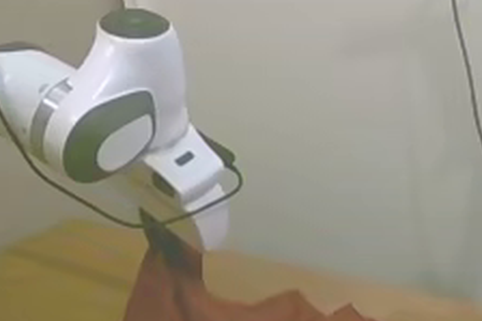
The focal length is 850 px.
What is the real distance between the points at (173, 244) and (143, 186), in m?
0.108
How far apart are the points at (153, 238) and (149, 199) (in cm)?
8.1
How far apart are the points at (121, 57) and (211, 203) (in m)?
0.194
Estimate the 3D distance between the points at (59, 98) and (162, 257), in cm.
31.3
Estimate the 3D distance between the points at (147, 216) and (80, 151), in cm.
24.6
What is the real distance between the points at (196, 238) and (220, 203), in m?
0.046
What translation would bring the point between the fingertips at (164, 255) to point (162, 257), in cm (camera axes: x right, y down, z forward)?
-0.2, 0.0, -1.9
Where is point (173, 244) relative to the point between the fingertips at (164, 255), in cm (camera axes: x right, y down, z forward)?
1.1, -1.6, -2.2
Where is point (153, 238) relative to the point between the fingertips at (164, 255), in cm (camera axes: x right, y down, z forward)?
-1.2, -2.5, -2.8
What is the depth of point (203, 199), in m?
0.880
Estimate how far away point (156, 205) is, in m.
0.944
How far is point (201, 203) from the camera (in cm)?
87.8
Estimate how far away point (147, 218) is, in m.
0.997
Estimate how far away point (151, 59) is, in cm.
80.3
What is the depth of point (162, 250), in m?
1.010
